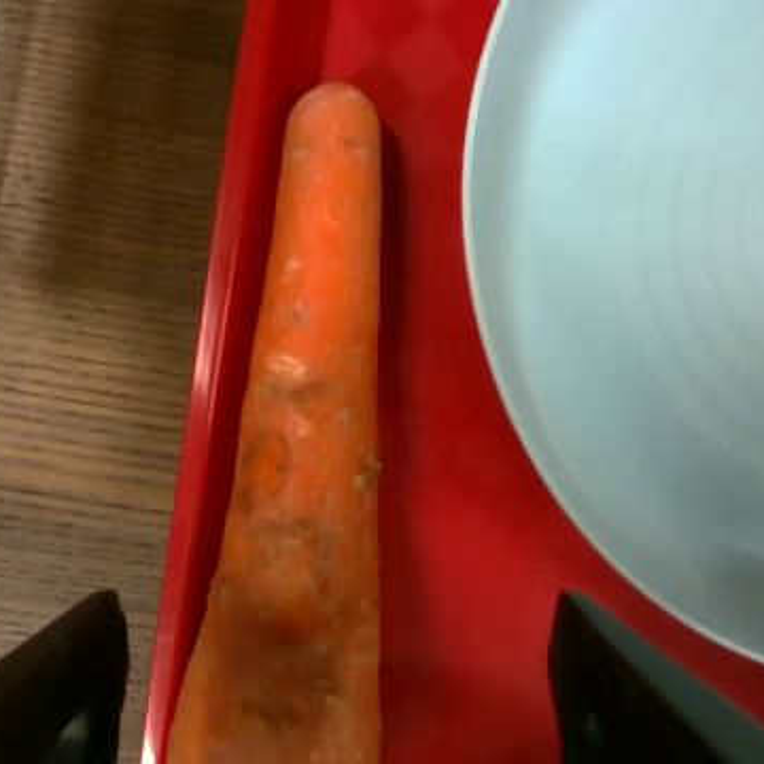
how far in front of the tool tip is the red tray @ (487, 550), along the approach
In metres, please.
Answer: 0.046
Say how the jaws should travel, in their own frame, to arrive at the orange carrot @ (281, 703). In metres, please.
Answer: 0.010 to the left, then 0.025 down, then 0.008 forward
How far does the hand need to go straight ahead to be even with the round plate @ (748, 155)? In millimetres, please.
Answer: 79
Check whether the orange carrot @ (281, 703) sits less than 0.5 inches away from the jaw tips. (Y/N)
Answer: N
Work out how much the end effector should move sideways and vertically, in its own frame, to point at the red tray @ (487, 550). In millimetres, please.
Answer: 31 to the right, then 25 down
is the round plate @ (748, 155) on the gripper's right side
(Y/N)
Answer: Y
